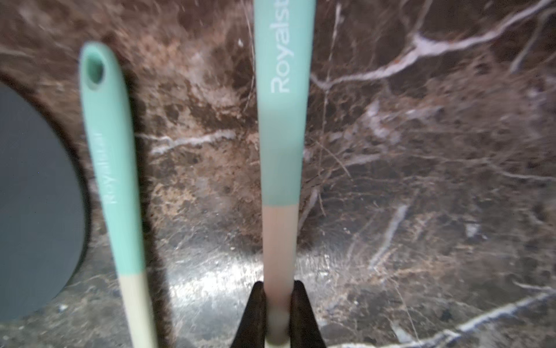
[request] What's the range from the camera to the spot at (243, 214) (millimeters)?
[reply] ~115mm
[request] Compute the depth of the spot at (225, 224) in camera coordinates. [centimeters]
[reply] ~11.5cm
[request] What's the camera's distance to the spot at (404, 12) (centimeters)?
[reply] ~10.1cm
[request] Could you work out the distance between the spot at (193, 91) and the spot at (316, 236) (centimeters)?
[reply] ~10.3cm
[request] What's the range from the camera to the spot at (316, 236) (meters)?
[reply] ~0.117m
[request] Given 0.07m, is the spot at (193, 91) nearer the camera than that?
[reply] No
